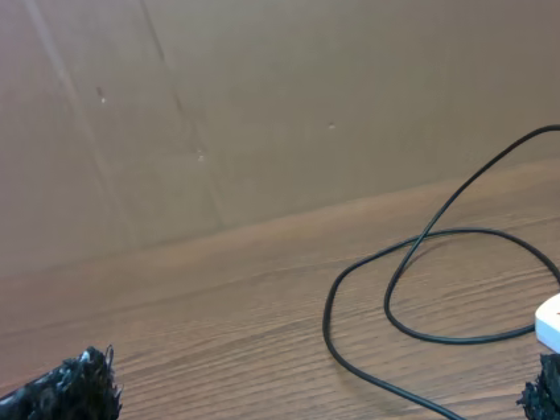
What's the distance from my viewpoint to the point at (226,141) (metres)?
approx. 0.626 m

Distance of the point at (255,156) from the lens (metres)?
approx. 0.630 m

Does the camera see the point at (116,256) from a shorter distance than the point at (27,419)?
no

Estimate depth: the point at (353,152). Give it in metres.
approx. 0.615 m

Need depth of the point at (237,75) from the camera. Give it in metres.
approx. 0.590 m

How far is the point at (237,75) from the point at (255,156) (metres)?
approx. 0.113 m

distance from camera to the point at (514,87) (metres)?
approx. 0.560 m

